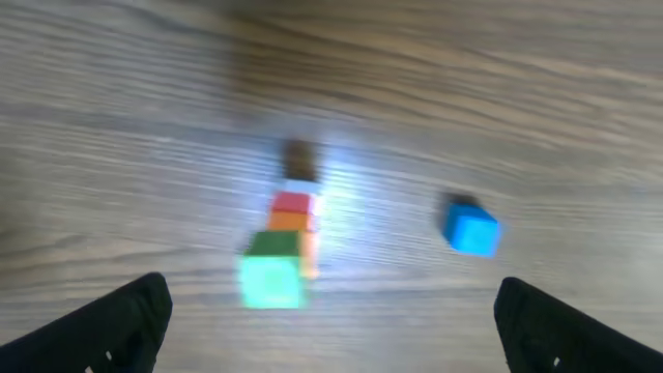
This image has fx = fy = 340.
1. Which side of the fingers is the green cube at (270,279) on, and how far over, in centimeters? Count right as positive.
-2.7
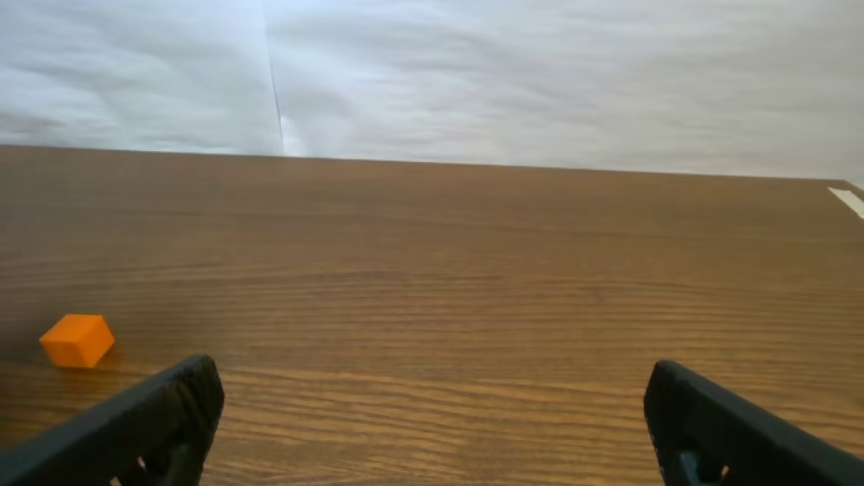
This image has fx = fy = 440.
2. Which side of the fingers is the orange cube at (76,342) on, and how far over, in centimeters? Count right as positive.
-24.4
